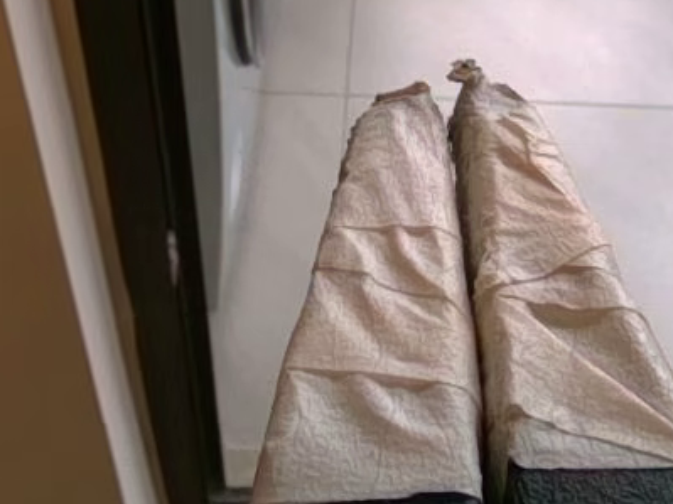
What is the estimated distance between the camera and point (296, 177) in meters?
1.397

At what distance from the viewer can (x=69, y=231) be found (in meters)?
0.596

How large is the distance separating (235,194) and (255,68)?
154 mm

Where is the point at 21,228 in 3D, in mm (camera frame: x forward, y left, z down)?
(567, 161, -14)

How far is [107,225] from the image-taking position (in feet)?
2.204

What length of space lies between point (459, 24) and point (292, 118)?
0.320m

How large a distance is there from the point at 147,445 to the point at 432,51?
0.906m

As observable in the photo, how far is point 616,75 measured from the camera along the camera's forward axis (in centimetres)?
153.0

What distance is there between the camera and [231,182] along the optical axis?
1159mm

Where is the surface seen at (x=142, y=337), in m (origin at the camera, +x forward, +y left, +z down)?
(0.750, 0.131, 0.055)

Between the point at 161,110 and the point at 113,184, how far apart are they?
58 millimetres

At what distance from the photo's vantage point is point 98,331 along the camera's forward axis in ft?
2.201

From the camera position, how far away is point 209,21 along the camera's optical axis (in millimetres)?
941

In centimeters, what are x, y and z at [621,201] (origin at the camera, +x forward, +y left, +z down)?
(136.4, -35.1, -6.6)

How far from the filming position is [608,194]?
54.27 inches

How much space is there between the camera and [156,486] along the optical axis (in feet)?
2.860
